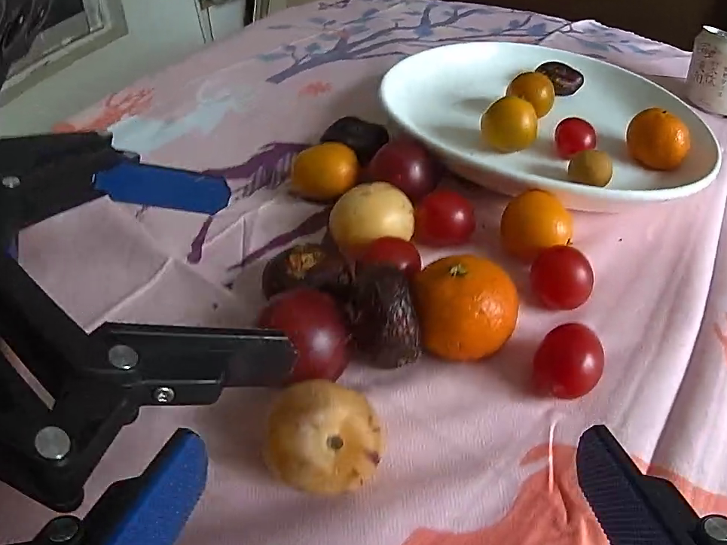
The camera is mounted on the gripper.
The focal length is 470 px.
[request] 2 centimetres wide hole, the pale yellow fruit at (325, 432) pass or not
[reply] No.
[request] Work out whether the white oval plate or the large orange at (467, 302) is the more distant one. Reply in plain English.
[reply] Comparing how far the white oval plate and the large orange at (467, 302) are from the camera, the farther is the white oval plate.
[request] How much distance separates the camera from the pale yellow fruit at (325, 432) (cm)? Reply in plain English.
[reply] The pale yellow fruit at (325, 432) has a depth from the camera of 14.1 centimetres.
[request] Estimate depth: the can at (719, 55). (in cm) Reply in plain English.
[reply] From where the picture was taken, the can at (719, 55) is about 33.6 centimetres away.
